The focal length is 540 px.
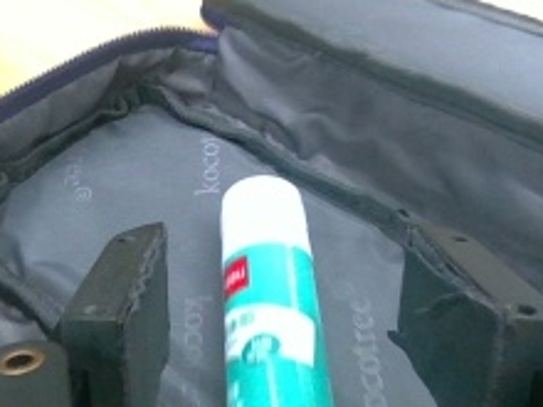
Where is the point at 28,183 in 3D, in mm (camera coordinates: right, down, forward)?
(-86, -7, 186)

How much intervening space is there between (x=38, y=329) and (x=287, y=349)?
8.4cm

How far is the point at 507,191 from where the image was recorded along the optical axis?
15.8 centimetres

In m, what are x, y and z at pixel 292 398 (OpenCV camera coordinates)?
(0.004, 0.036, 0.096)

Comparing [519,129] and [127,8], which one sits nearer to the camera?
[519,129]

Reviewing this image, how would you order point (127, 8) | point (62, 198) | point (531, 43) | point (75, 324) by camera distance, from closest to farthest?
point (75, 324) < point (62, 198) < point (531, 43) < point (127, 8)

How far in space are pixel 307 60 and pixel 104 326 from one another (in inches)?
5.65

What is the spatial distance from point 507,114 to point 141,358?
12.6 cm

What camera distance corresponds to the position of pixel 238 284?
0.138 metres

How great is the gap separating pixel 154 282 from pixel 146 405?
0.061ft

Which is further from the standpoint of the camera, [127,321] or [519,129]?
[519,129]

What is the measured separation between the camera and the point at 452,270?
0.084m

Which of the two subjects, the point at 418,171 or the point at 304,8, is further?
the point at 304,8

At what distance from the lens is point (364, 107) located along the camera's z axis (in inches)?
7.17

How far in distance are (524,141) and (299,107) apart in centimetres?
7.6

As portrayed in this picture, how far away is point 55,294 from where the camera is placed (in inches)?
6.20

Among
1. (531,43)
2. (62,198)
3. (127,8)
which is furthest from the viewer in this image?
(127,8)

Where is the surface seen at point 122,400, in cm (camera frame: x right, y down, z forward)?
(-2.0, 2.6, 6.9)

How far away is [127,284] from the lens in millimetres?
76

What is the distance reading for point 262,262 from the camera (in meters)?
0.137

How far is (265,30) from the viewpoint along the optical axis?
7.77 inches

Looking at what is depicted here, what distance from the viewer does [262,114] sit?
202 millimetres
